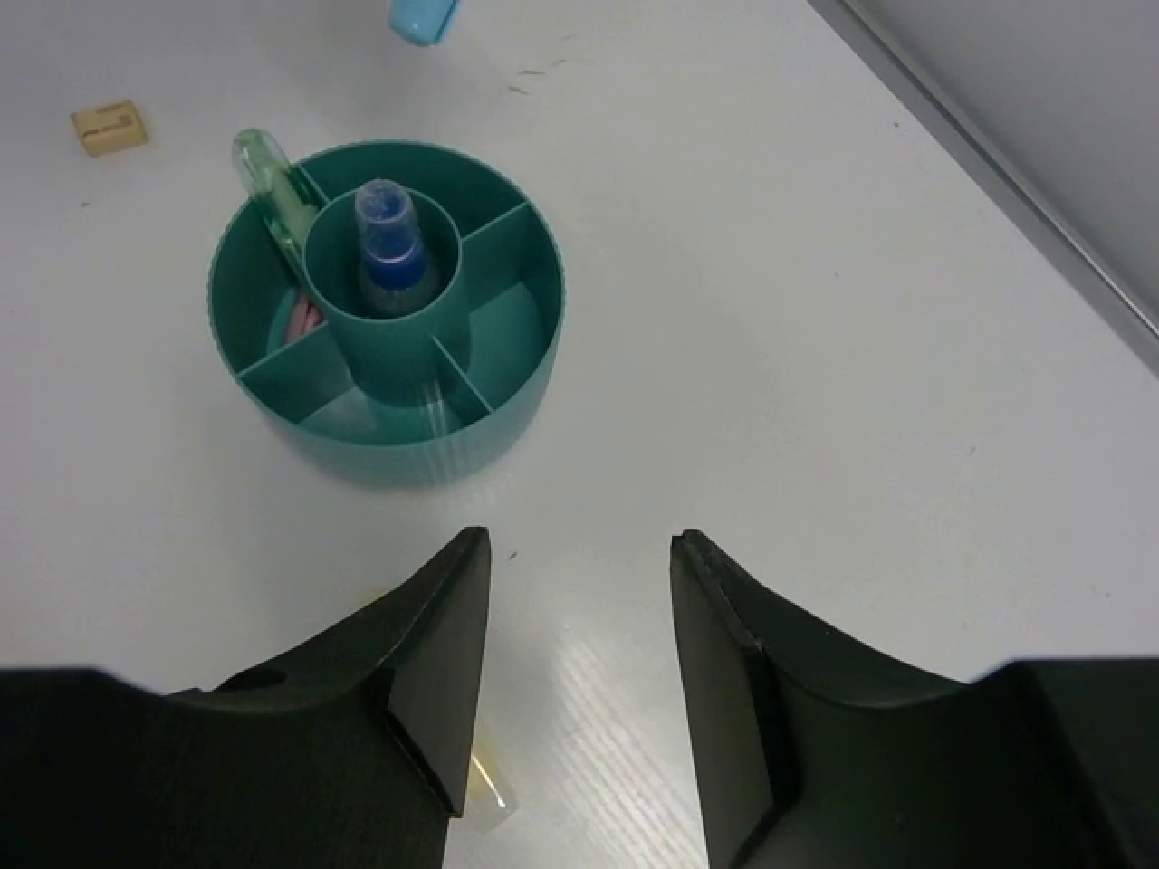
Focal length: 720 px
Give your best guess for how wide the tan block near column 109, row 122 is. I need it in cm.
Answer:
About 3.5 cm, judging by the image.
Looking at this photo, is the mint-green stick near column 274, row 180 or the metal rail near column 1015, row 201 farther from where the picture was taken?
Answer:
The metal rail.
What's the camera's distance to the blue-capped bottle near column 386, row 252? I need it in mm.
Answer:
Around 254 mm.
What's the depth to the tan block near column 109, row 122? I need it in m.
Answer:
I'd estimate 0.399 m.
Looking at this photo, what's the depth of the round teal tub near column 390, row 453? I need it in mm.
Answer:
Its depth is about 288 mm.
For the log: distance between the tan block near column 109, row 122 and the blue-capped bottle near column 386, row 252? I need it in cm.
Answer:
approx 27.3 cm
